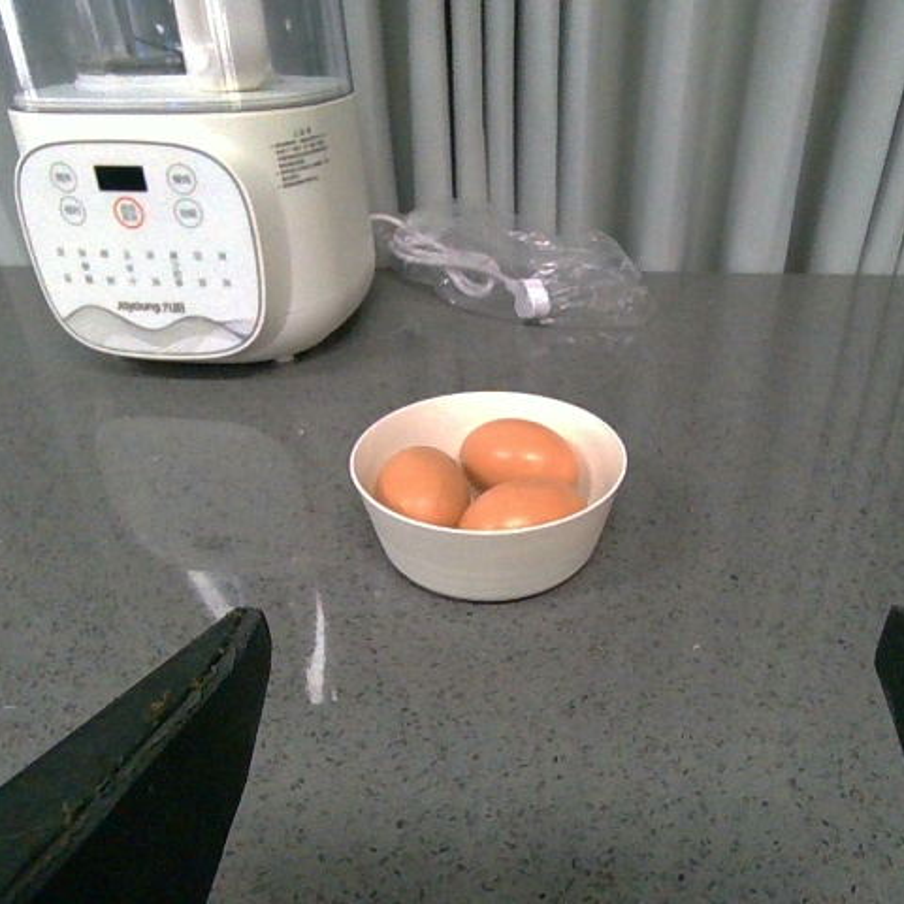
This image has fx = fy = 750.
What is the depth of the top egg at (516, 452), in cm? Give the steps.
True size ≈ 5.3 cm
Endpoints: (460, 456), (571, 450)
Size in the image = √((571 − 460)² + (456 − 450)²) = 111 px
Distance = focal length × true size ÷ size in the image = 750 × 5.3 ÷ 111 = 35.8 cm
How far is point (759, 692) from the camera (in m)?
0.272
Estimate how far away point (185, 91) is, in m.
0.435
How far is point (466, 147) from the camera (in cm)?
66.6
